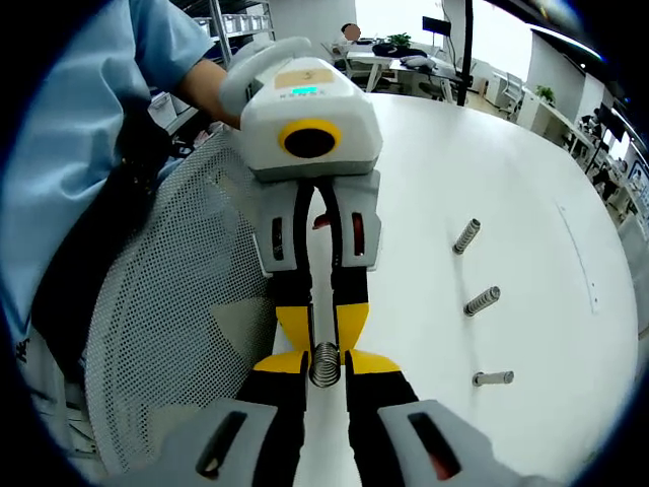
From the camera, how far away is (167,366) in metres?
0.145

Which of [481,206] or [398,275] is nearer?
[398,275]

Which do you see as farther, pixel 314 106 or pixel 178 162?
pixel 178 162

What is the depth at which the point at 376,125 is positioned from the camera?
86 mm

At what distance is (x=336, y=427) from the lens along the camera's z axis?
15.6 centimetres

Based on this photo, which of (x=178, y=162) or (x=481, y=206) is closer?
(x=178, y=162)

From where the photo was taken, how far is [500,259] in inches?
9.01

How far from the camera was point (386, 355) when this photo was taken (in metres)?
0.191

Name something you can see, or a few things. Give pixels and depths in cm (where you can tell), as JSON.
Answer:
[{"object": "spring", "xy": [326, 363], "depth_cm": 12.1}, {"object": "bare pin", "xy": [494, 378]}]

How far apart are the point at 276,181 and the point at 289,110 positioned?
0.202 ft

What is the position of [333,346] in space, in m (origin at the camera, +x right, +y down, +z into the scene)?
(0.003, 0.064, 0.134)

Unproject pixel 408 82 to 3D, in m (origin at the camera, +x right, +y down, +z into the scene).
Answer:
(1.052, -2.227, 2.020)

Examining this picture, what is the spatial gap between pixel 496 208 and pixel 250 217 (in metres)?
0.391

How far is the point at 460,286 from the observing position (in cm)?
21.9

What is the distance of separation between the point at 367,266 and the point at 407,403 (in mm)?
84

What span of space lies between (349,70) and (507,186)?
81.46 inches

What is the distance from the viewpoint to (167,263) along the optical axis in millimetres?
171

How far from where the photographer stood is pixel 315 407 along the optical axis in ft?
0.556
